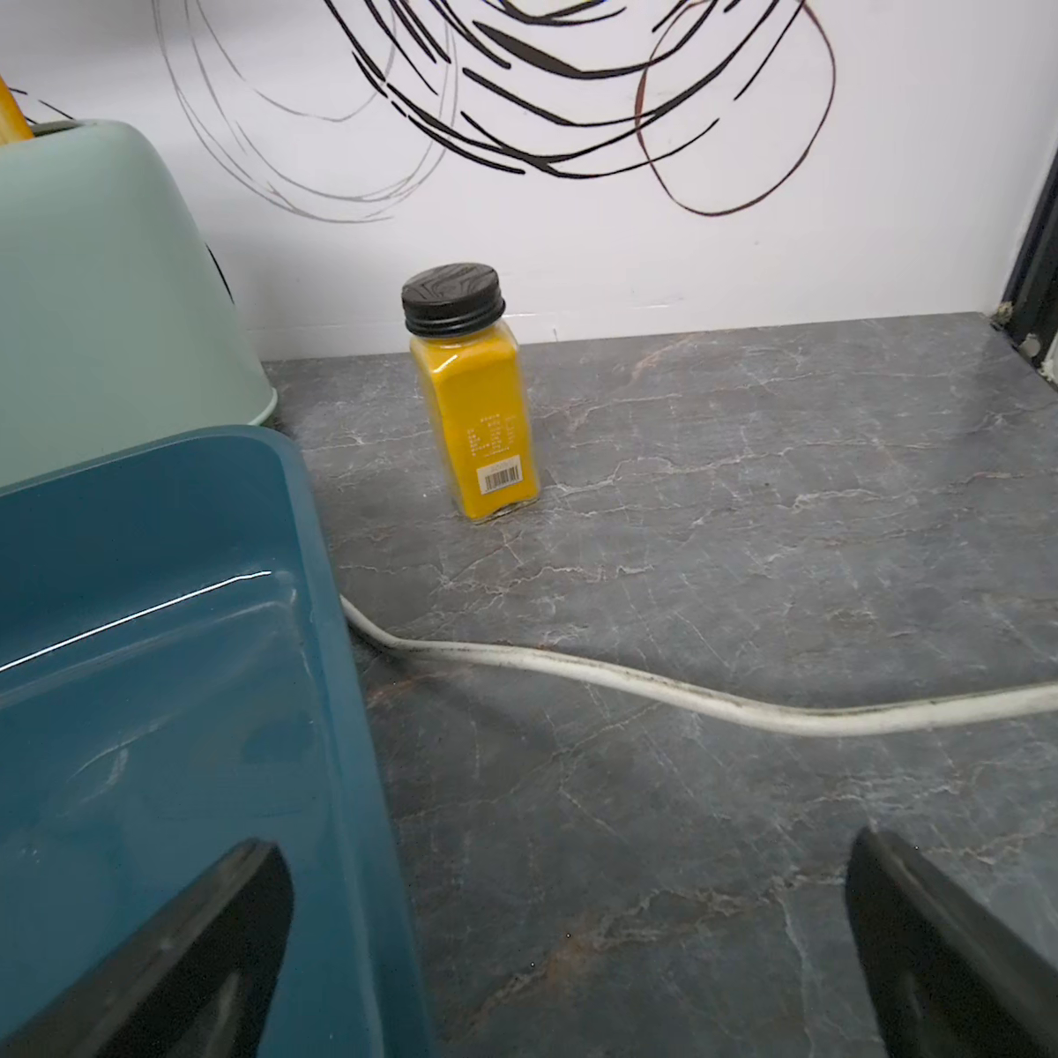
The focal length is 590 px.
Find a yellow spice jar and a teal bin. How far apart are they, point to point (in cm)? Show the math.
Yellow spice jar: at (477, 404), depth: about 26.4 cm
Teal bin: at (13, 695), depth: about 24.7 cm
Gap in the image plane: about 22.4 cm
Depth gap = 26.4 - 24.7 = 1.7 cm
Distance = sqrt(gap in the image plane^2 + depth gap^2) = sqrt(22.4^2 + 1.7^2) = 22.5 cm
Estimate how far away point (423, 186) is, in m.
0.431
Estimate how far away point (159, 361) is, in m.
0.307
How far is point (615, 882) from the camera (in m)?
0.178
